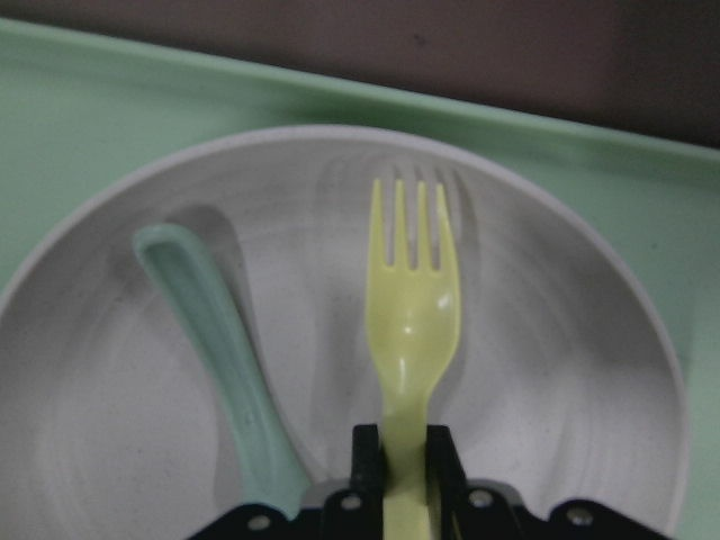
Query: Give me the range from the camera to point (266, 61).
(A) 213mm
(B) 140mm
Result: B
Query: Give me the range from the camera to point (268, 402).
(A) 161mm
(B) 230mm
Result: A
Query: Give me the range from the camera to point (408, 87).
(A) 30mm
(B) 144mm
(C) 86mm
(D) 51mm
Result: B
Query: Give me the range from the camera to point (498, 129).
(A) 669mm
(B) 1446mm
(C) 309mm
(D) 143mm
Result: D
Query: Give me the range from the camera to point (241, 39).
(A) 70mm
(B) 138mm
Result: B
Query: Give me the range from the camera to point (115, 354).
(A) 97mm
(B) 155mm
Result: B
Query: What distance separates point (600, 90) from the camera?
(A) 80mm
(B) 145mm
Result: B
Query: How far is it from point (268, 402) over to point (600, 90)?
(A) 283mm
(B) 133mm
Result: B
